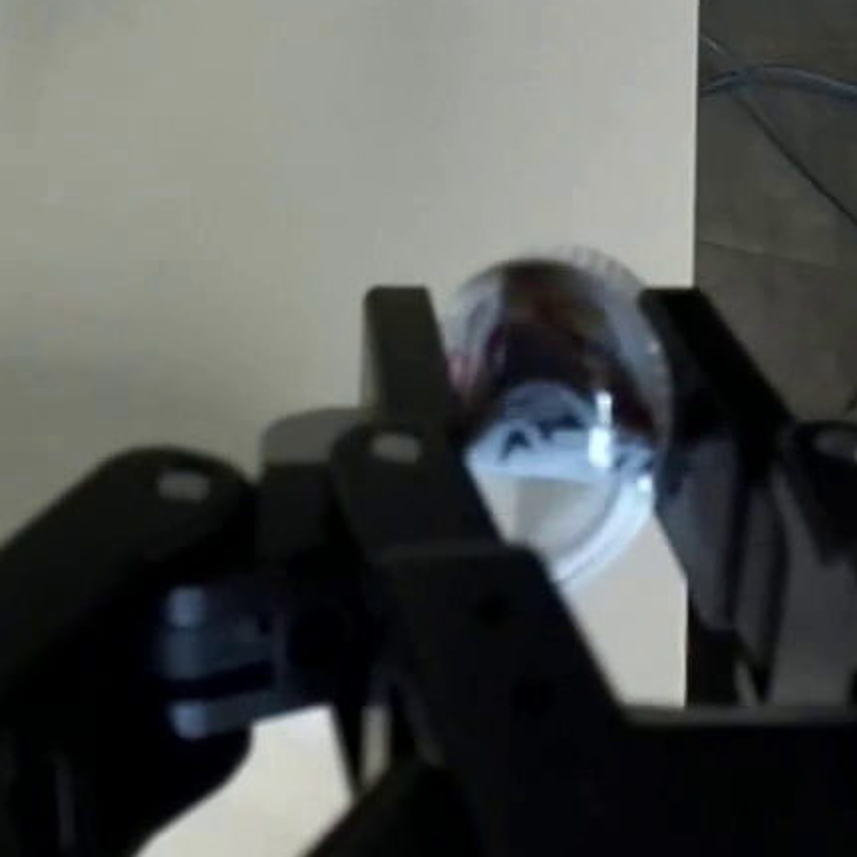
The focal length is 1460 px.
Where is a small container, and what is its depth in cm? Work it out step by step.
Pixel: (559, 370)
Endpoints: (539, 256), (595, 573)
Size in the image = √((595 - 539)² + (573 - 256)²) = 322 px
Physical size ≈ 3.6 cm
Depth = focal length · physical size / size in the image = 1460 · 3.6 / 322 = 16.3 cm
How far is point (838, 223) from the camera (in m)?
1.419
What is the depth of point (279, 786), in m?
0.279
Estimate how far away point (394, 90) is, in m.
0.346
